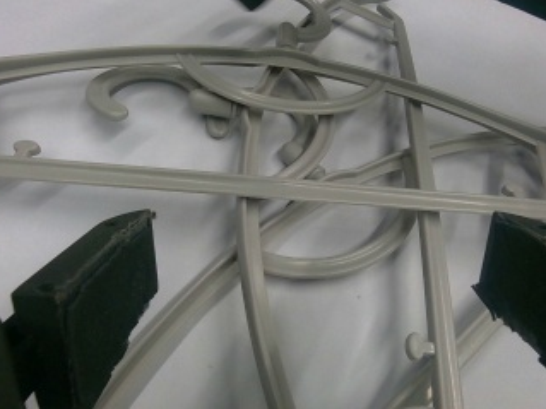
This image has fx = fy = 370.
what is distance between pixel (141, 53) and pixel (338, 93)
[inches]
That's roughly 5.1 inches.
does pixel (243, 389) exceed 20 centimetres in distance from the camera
Nope
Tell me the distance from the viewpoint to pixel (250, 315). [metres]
I'd estimate 0.141 metres.
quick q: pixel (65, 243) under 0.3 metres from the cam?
Yep
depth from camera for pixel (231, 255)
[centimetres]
I'd say 16.7 centimetres.
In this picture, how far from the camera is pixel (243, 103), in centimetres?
Roughly 20.5 centimetres.
